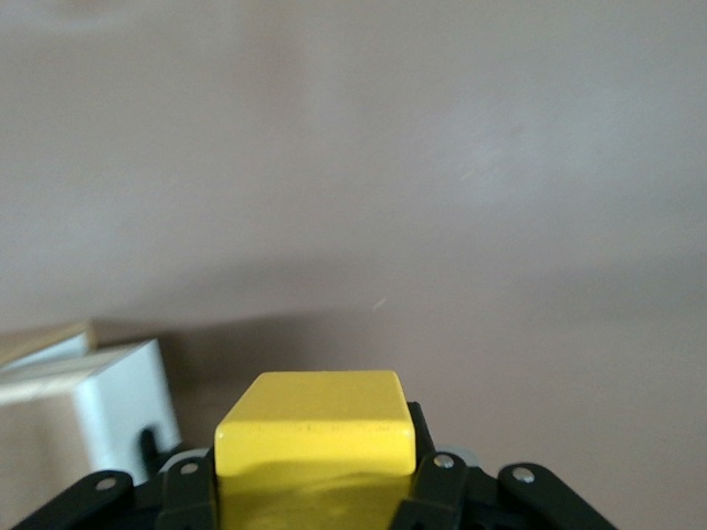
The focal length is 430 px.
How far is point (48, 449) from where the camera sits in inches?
11.00

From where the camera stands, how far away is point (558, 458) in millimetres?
447

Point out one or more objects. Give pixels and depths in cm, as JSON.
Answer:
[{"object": "block", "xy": [317, 424], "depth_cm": 10.7}]

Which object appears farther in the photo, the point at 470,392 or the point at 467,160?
the point at 470,392

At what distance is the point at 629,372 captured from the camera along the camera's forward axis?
17.03 inches

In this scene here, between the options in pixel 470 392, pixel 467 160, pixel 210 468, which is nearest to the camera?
pixel 210 468

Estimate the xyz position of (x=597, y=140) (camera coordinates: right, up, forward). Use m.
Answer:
(0.231, 0.121, 0.407)

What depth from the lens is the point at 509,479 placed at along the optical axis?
0.106m

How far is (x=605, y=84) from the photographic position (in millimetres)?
400

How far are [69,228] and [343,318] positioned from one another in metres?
0.301

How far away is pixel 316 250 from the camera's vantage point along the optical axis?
0.434 meters

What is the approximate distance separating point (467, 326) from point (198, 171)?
0.314 meters

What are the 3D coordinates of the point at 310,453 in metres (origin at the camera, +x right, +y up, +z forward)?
(-0.011, -0.046, 0.106)

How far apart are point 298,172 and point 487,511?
368 mm

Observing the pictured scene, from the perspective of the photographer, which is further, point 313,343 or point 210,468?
point 313,343

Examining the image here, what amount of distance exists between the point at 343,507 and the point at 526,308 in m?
0.368

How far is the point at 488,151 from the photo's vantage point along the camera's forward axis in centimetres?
41.3

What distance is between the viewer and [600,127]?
0.405 m
